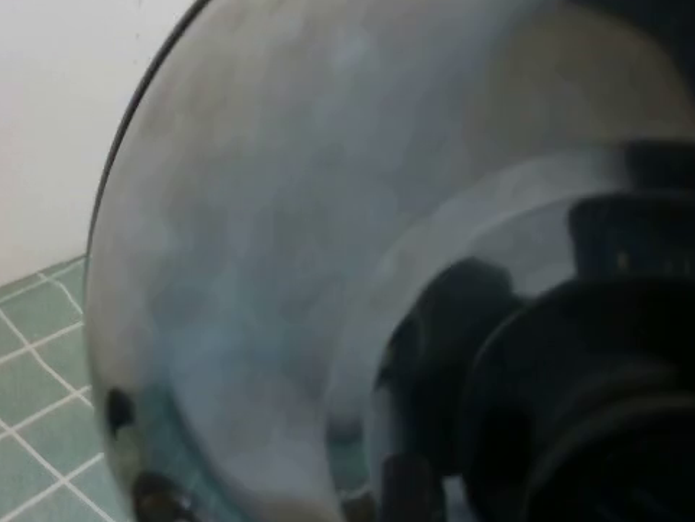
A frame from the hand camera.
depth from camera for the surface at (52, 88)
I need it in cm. The camera is 42.3 centimeters from the surface at (52, 88).
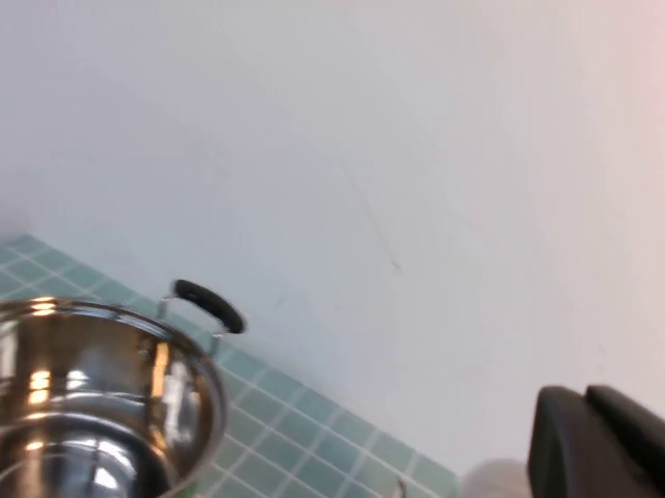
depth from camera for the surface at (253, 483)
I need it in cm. The camera is 58.7 centimeters from the surface at (253, 483).
